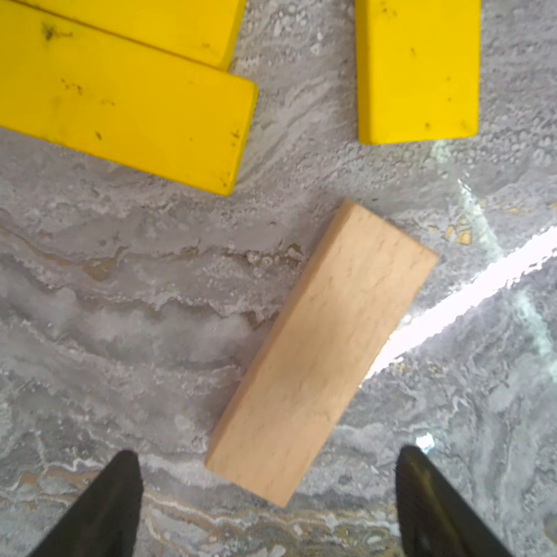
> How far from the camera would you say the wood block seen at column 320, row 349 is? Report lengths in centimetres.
Approx. 12.2 cm.
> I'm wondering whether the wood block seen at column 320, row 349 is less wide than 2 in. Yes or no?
Yes.
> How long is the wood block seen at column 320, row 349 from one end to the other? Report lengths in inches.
Approx. 3.5 in.
